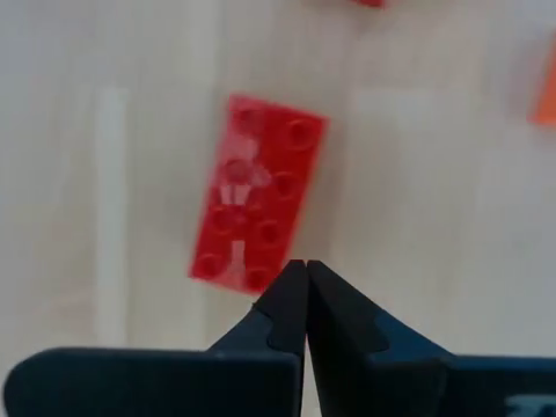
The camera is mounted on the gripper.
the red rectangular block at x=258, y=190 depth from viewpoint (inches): 4.6
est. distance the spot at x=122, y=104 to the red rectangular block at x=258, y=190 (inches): 2.5
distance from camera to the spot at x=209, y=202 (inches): 4.7
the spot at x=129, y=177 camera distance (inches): 5.5
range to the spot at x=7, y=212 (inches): 5.7
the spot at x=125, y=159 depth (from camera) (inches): 5.5
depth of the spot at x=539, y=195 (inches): 5.3
